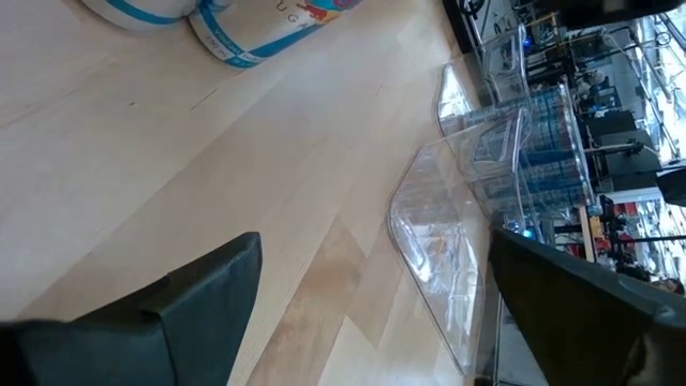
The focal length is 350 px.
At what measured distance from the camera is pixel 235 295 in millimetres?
86

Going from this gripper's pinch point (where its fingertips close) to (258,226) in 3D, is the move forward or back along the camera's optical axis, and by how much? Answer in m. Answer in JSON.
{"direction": "forward", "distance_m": 0.082}

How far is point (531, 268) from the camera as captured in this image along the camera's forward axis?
88mm

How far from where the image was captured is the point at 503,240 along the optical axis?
102 millimetres

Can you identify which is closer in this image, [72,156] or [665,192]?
[72,156]

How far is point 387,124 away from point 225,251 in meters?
0.265

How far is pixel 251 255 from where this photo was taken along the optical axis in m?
0.096

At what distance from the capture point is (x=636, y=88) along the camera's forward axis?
10.973 ft

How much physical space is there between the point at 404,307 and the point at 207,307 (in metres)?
0.252

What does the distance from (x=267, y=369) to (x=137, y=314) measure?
13.9cm

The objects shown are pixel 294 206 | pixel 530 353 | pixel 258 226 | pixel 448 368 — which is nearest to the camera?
pixel 258 226

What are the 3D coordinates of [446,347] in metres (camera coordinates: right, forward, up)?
(0.106, 0.351, -0.156)

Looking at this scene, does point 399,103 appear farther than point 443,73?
No

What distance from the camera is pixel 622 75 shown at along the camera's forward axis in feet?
11.258

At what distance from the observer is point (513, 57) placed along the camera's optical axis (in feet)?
1.470

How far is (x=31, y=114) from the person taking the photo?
122 millimetres

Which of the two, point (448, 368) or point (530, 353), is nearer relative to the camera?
point (448, 368)

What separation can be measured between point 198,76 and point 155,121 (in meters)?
0.036

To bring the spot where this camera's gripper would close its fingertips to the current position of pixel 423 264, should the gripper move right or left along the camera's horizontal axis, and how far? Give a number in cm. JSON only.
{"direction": "right", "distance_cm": 7.0}

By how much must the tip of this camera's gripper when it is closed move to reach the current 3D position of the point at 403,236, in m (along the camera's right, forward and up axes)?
(0.045, 0.206, -0.021)

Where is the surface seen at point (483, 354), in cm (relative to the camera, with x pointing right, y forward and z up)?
(16.9, 41.3, -19.1)

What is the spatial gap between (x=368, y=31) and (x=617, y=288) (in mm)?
318

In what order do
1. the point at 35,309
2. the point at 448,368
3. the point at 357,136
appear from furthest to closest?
the point at 448,368 → the point at 357,136 → the point at 35,309

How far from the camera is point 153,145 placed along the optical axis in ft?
0.504

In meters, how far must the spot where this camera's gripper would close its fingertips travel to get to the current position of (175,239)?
0.095

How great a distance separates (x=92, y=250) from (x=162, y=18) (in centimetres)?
9.9

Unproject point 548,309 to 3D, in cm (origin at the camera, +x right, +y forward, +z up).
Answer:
(4.9, 8.3, -2.8)
